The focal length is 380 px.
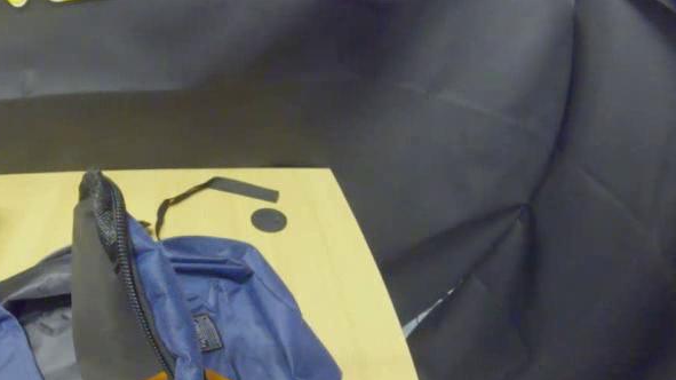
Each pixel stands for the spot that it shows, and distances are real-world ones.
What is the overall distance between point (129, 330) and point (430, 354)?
90.7cm

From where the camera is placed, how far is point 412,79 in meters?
0.606

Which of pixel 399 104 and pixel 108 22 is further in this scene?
pixel 399 104

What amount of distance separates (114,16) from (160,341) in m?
0.527

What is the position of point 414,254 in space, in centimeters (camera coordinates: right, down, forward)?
(17.6, 15.0, 82.1)

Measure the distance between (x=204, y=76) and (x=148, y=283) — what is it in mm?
477

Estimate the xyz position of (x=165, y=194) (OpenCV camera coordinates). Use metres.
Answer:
(-0.284, 0.003, 0.580)

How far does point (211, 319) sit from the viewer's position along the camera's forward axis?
0.347 meters

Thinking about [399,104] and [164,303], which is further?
[399,104]

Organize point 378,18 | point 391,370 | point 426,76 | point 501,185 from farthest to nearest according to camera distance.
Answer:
point 501,185 > point 426,76 > point 378,18 > point 391,370

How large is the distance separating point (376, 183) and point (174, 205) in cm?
37.6

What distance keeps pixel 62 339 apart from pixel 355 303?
35.9 cm

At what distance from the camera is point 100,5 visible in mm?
408

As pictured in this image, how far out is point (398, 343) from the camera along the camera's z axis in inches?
16.96

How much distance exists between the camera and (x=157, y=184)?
59.6 centimetres

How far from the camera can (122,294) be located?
120 millimetres

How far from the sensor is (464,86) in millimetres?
623

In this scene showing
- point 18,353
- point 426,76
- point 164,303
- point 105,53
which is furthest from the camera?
point 426,76

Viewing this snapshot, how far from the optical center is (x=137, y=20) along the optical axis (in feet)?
1.443

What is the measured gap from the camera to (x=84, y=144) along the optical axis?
0.542 meters

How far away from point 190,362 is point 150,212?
1.598ft

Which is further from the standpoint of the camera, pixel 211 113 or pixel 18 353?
pixel 211 113

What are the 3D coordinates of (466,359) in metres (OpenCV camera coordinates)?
(0.340, 0.410, 0.773)
